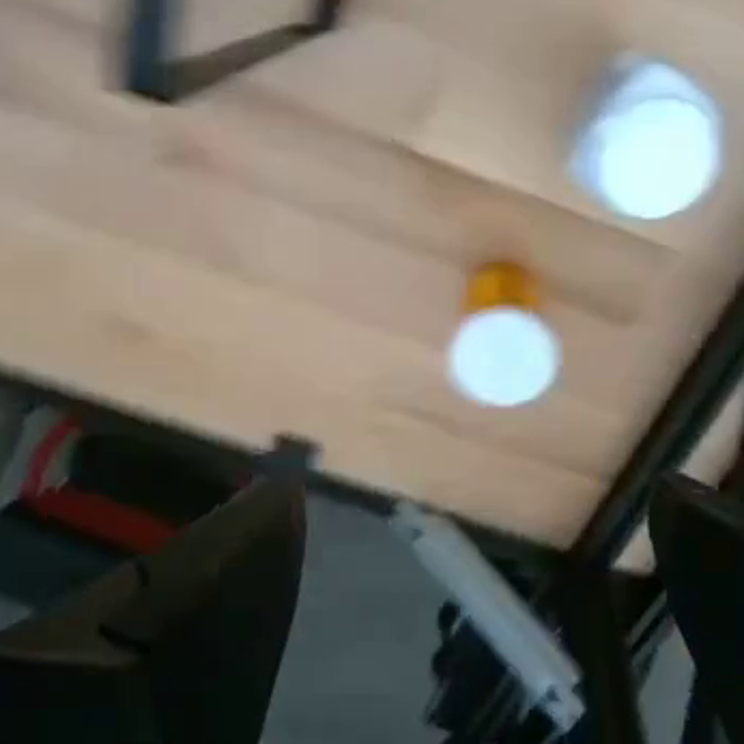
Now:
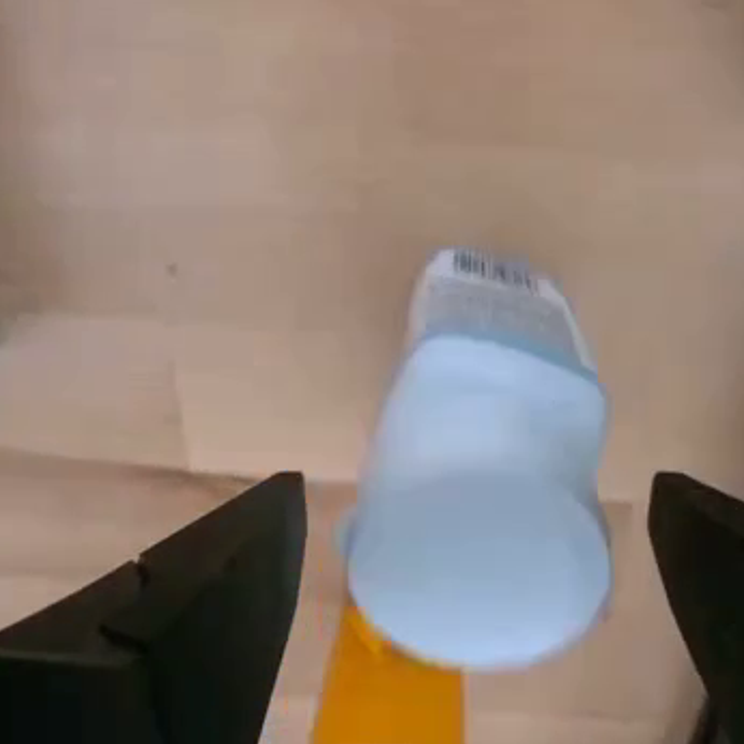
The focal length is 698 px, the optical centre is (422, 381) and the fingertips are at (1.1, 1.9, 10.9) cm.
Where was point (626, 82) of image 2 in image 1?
out of view
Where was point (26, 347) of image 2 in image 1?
[353, 37]
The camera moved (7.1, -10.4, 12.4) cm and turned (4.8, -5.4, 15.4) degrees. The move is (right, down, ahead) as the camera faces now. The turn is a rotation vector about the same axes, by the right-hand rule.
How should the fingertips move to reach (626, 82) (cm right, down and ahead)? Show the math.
Same point in image 1: out of view, so can't triangulate
Depth by eye ≈ 15.0 cm
Right of the camera = (x - centre x) · depth / focal length = (626 - 422) · 15.0 / 698 = 4.4 cm
Down from the camera = (y - centre y) · depth / focal length = (82 - 381) · 15.0 / 698 = -6.4 cm
Offset = (right, down, depth) - fingertips = (4.4, -6.4, 15.0) - (1.1, 1.9, 10.9) = (3.3, -8.3, 4.1) cm
Would closing now pinch that exact spot? no
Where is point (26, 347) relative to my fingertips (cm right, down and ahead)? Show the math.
Same point in image 1: (353, 37)
Lens distortion: small
Corrected for the turn = (353, 37) rotated by (-4.8, 5.4, -15.4) degrees = (342, 130)
Shift in x = 342 - 26 = 316 px
Pixels from centre = 342 - 422 = -80 px
Depth = (focal length · move right - pixels from centre · move ahead) / shift = (698 · 7.1 - (-80) · 12.4) / 316 = (4955.8 - (-992)) / 316 = 5947.8 / 316 = 18.8 cm
Right of the camera = (x - centre x) · depth / focal length = (26 - 422) · 18.8 / 698 = -10.7 cm
Down from the camera = (y - centre y) · depth / focal length = (347 - 381) · 18.8 / 698 = -0.9 cm
Offset = (right, down, depth) - fingertips = (-10.7, -0.9, 18.8) - (1.1, 1.9, 10.9) = (-11.8, -2.8, 7.9) cm
Would closing now pinch that exact spot? no
